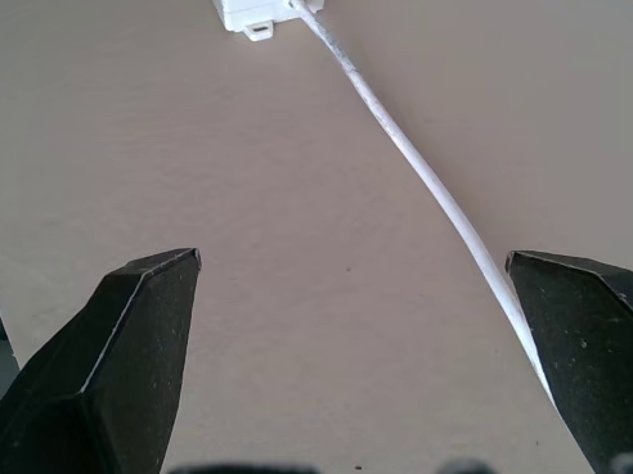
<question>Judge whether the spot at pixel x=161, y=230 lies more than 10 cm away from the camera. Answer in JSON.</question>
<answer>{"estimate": true}</answer>
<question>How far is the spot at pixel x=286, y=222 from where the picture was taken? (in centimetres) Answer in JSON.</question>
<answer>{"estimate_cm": 23.7}</answer>
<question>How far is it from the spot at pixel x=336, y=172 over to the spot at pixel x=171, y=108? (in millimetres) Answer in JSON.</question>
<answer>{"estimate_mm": 90}</answer>
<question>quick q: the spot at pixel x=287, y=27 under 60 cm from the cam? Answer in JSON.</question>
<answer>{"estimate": true}</answer>
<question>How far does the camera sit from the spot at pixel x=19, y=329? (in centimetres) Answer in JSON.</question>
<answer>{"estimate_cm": 20.6}</answer>
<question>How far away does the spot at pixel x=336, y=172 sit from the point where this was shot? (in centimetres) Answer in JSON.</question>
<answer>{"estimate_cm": 25.0}</answer>
